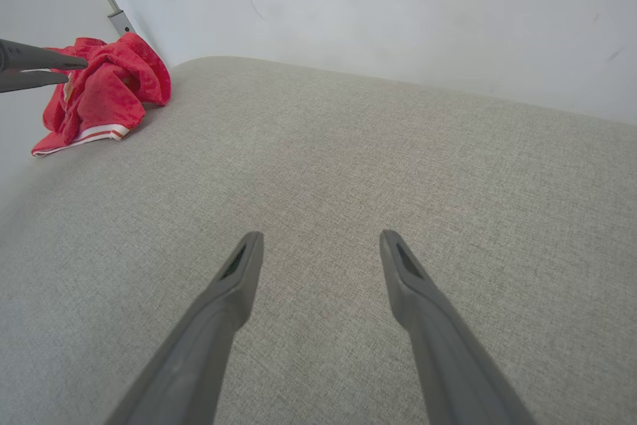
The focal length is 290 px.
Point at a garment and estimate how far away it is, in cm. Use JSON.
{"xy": [95, 109], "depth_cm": 31.2}
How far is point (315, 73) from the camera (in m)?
0.357
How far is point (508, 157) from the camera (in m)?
0.209
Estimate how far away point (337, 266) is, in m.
0.169
